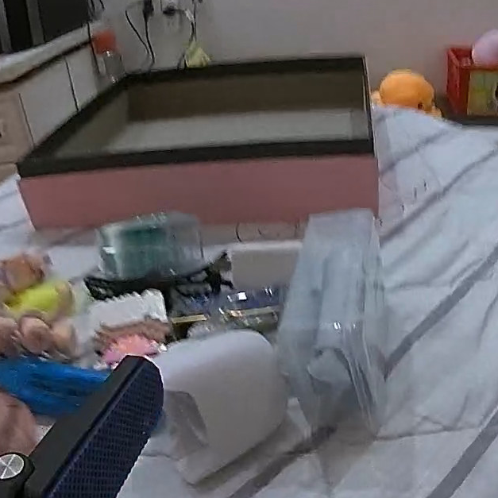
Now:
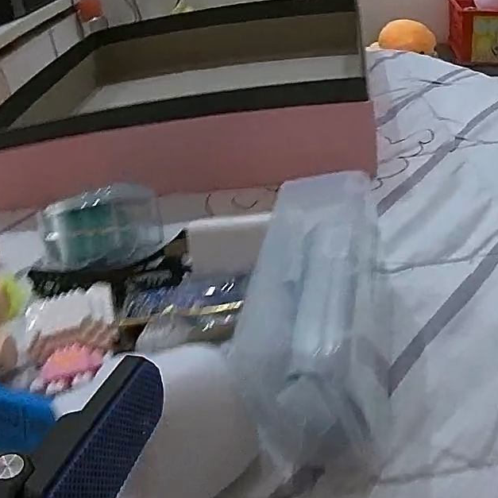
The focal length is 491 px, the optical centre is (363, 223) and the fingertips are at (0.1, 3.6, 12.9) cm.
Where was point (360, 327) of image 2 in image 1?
[367, 325]
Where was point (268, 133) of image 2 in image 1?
[285, 178]
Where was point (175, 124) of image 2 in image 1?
[205, 165]
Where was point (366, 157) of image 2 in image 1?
[370, 201]
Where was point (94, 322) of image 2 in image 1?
[152, 319]
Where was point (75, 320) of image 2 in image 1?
[135, 316]
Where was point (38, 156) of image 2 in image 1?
[84, 183]
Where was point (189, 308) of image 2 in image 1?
[230, 310]
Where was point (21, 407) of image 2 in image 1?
[89, 381]
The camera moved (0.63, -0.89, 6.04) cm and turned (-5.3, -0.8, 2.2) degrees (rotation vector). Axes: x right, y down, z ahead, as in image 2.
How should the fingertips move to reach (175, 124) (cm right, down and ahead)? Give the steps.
In image 1: (205, 165)
Lens distortion: too large to triangulate
Depth by eye: about 25.0 cm
Right of the camera: about -10.2 cm
Down from the camera: about -5.4 cm
Offset = (right, down, depth) - fingertips = (-10.2, -5.4, 25.0) - (0.1, 3.6, 12.9) = (-10.3, -9.0, 12.1) cm
Is that point where the fingertips would close? no
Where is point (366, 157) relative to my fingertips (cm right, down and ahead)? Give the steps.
In image 1: (370, 201)
Lens distortion: small
Corrected for the turn = (370, 201) rotated by (5.3, 0.8, -2.2) degrees = (375, 155)
Disparity in x = 375 - 366 = 9 px, too small to triangulate
Depth by eye: about 26.7 cm
Right of the camera = (x - centre x) * depth / focal length = (366 - 363) * 26.7 / 491 = 0.2 cm
Down from the camera = (y - centre y) * depth / focal length = (157 - 223) * 26.7 / 491 = -3.6 cm
Offset = (right, down, depth) - fingertips = (0.2, -3.6, 26.7) - (0.1, 3.6, 12.9) = (0.1, -7.2, 13.8) cm
Is that point where the fingertips would close? no
